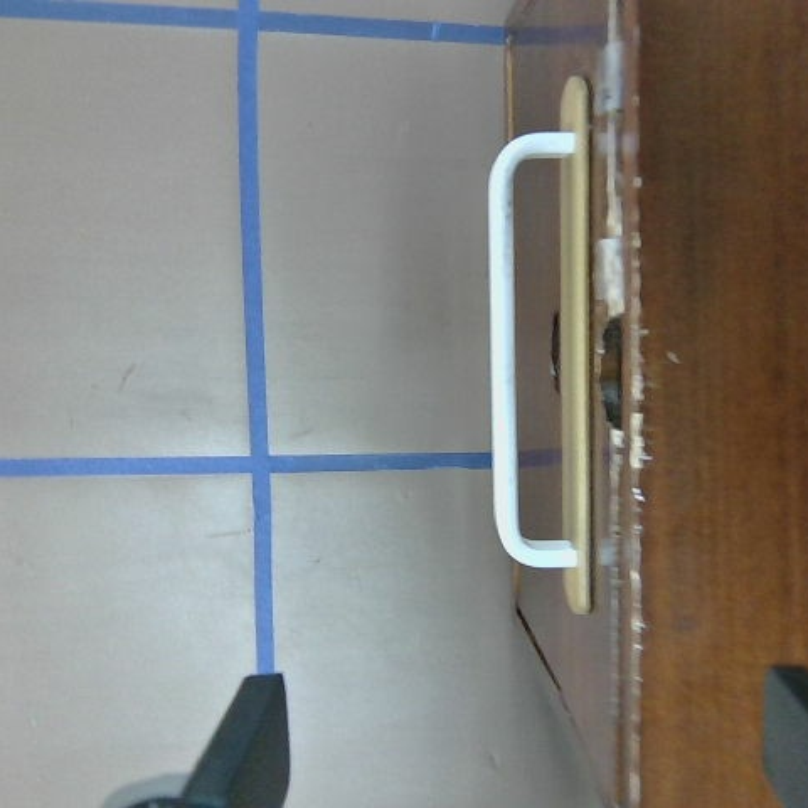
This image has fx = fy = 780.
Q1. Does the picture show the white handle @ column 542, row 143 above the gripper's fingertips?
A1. yes

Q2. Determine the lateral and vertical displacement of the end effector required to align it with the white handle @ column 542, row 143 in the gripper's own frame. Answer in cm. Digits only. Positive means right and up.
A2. 1.7, 13.9

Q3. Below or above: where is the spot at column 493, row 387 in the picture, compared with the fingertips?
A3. above

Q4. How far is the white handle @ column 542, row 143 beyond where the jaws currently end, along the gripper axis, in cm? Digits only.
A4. 14.4

